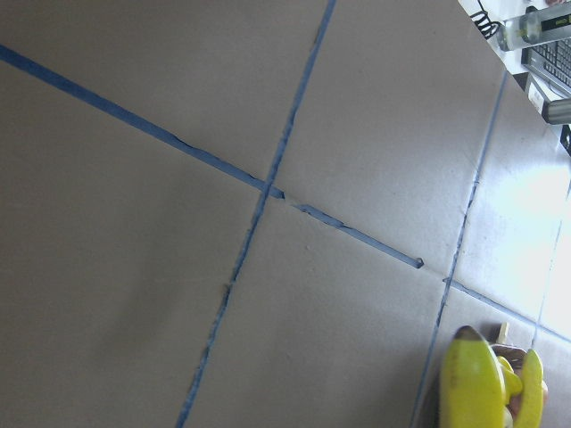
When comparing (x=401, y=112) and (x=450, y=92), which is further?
(x=450, y=92)

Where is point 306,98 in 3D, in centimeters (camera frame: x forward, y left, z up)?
(46.2, -2.3, 13.1)

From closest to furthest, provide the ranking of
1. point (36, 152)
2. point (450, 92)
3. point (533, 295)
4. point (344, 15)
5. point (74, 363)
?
point (36, 152), point (74, 363), point (344, 15), point (450, 92), point (533, 295)

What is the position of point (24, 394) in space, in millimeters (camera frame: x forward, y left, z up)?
(310, 197, -134)

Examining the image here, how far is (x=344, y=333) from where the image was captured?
1.725 feet

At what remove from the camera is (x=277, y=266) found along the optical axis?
0.45m

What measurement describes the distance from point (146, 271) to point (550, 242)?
0.91m

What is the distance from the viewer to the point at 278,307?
45.7 centimetres

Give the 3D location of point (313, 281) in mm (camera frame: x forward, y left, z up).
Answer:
(487, -32, -76)

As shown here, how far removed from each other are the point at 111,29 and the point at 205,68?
84 millimetres

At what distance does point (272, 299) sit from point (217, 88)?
224 mm

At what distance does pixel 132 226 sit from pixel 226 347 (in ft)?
0.51

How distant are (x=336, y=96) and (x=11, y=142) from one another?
334mm

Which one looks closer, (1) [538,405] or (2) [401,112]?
(2) [401,112]

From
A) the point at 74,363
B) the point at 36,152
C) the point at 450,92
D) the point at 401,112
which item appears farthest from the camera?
the point at 450,92

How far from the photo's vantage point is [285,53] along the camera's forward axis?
17.34 inches

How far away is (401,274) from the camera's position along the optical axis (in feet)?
1.94

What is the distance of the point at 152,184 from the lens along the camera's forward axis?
1.183 ft

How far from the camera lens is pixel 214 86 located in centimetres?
39.1

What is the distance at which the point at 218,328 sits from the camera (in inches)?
16.16

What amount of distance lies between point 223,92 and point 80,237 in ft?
0.60

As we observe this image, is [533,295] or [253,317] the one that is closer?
[253,317]

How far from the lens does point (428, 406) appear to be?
2.160 feet
